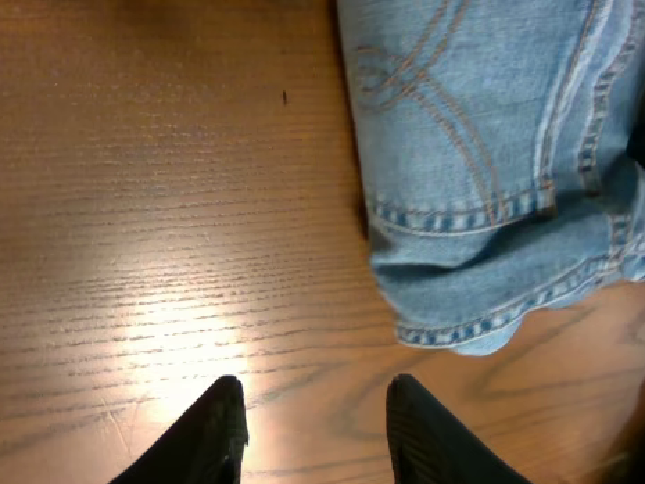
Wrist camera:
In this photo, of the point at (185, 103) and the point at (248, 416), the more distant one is the point at (248, 416).
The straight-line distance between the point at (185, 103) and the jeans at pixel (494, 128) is 130 millimeters.
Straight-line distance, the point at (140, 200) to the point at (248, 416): 131 millimeters.
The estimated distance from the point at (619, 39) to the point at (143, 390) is 276 millimeters.
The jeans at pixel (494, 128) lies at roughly 191 millimeters from the camera.
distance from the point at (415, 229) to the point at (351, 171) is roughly 43 millimeters
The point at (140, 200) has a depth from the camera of 191 millimeters.
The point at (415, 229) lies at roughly 202 millimeters from the camera.
